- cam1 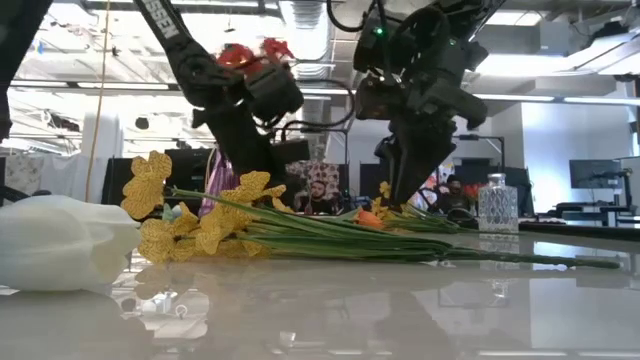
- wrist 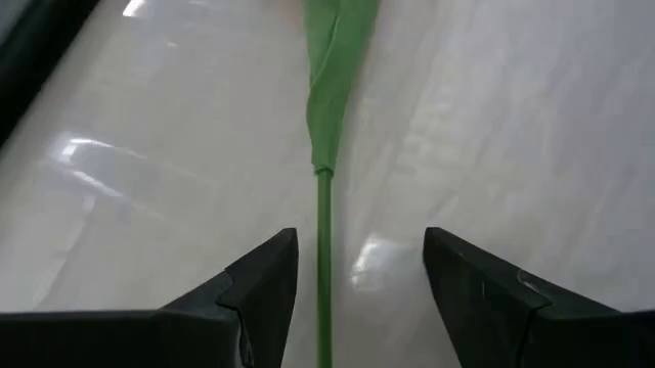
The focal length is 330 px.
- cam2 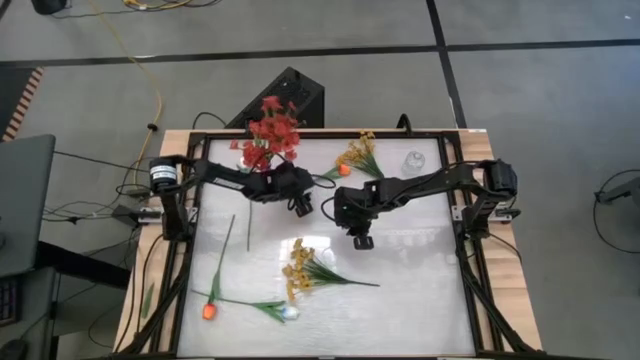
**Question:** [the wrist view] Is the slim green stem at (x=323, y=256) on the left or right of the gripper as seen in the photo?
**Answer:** left

